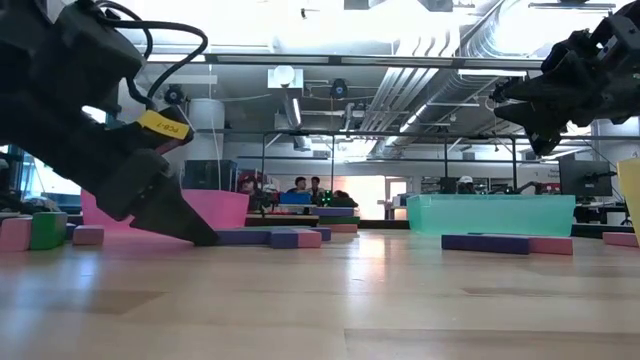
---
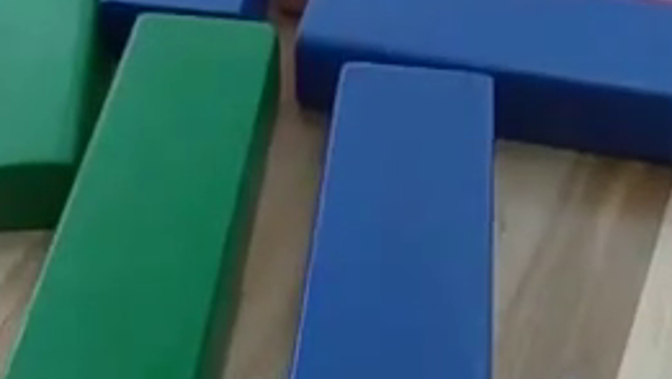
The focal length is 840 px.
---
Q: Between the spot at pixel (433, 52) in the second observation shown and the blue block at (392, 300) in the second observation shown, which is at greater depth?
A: the spot at pixel (433, 52) in the second observation shown
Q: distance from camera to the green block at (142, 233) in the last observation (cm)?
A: 11.1 cm
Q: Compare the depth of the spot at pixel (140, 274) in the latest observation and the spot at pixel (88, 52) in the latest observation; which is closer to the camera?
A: the spot at pixel (140, 274) in the latest observation
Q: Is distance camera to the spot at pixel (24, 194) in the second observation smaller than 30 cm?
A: yes
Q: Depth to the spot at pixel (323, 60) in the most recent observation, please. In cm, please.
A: 13.9 cm
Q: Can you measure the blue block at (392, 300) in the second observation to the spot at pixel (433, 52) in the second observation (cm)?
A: 4.8 cm
